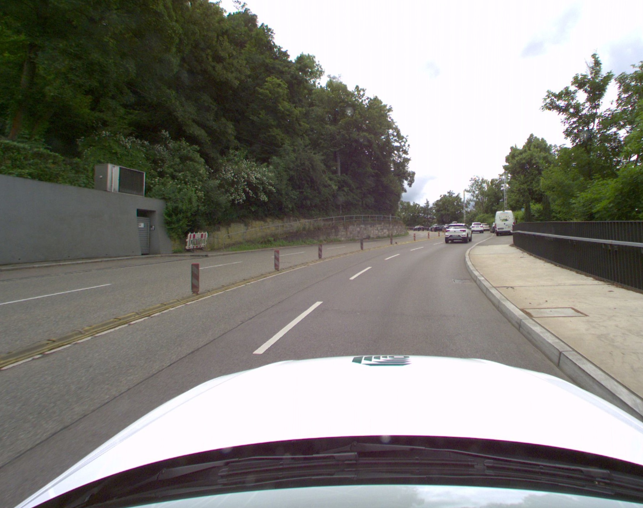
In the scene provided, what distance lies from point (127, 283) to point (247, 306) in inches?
184

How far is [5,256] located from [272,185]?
16.0m

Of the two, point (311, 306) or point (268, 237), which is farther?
point (268, 237)

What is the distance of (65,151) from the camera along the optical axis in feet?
82.4

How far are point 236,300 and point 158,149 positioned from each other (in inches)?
726

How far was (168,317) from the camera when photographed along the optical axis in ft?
21.2

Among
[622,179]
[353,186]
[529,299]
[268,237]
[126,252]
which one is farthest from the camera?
[353,186]

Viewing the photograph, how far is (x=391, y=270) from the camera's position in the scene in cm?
1174

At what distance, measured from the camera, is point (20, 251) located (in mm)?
13887

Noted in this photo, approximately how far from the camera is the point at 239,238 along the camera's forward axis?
25152mm

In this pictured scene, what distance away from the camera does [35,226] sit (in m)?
14.4

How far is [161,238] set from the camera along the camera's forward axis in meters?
19.3

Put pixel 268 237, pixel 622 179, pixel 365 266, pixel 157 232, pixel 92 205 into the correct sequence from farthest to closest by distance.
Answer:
1. pixel 268 237
2. pixel 157 232
3. pixel 92 205
4. pixel 365 266
5. pixel 622 179

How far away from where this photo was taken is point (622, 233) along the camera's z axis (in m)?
6.17

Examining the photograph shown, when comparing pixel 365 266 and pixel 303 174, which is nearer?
pixel 365 266

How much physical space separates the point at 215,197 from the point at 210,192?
758mm

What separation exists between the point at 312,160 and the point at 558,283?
1038 inches

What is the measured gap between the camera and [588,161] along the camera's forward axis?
1315 cm

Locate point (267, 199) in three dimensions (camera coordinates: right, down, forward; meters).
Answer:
(-3.68, -3.96, 25.84)

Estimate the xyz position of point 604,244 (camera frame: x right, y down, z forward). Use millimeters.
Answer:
(6285, -182, 6866)

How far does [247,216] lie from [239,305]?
1967 cm

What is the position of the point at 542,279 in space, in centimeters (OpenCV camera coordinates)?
(524, 61, 762)

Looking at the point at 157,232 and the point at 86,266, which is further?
the point at 157,232
